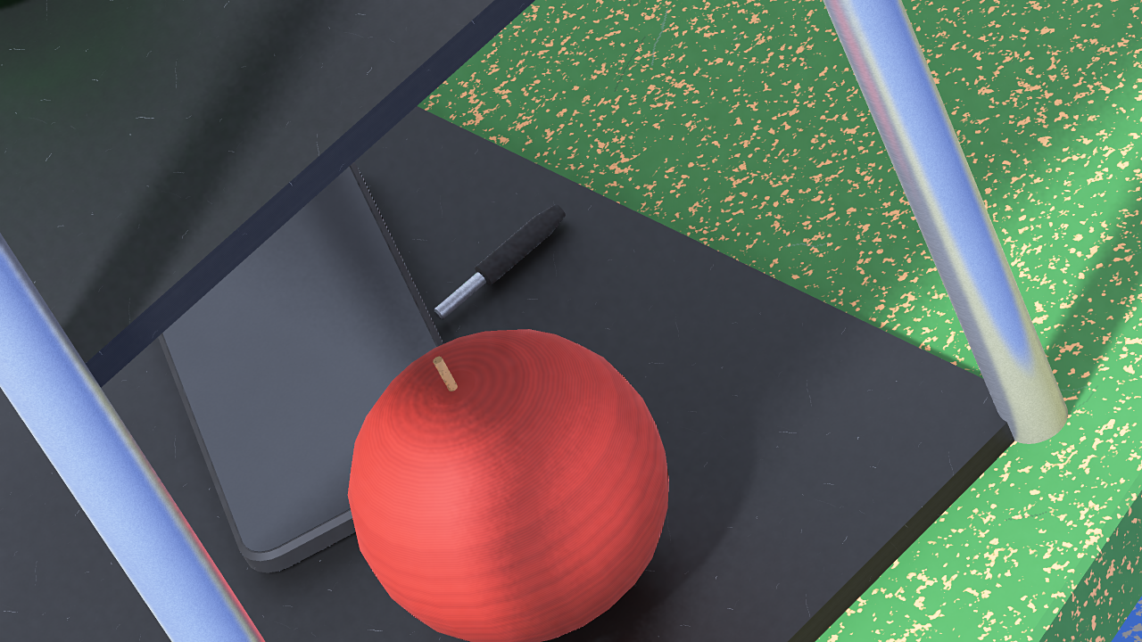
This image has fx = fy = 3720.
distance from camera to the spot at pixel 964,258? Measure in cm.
approximately 91.9 centimetres
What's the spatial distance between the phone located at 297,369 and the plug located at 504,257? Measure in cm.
approximately 6.8 centimetres
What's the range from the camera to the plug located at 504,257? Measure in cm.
approximately 107.4 centimetres
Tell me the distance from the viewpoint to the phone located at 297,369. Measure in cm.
approximately 106.9 centimetres
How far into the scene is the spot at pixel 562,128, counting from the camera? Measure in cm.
approximately 112.9 centimetres
